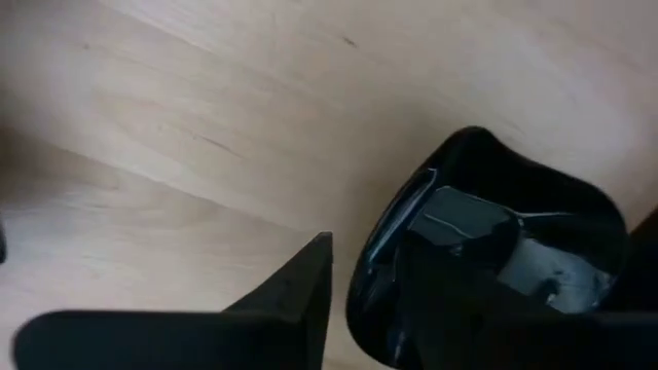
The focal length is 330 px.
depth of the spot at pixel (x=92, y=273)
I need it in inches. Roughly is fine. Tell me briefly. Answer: Along the camera's viewing axis, the spot at pixel (x=92, y=273) is 5 inches out.
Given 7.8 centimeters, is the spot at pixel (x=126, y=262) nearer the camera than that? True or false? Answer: false
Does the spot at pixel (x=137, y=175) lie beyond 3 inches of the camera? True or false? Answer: true
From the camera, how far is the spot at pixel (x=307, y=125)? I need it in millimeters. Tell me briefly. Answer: The distance from the camera to the spot at pixel (x=307, y=125) is 108 millimeters.
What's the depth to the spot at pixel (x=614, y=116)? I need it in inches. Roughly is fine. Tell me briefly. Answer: In this image, the depth of the spot at pixel (x=614, y=116) is roughly 4 inches.
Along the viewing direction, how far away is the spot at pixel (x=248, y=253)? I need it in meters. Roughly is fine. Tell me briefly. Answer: The distance between the lens and the spot at pixel (x=248, y=253) is 0.13 meters.
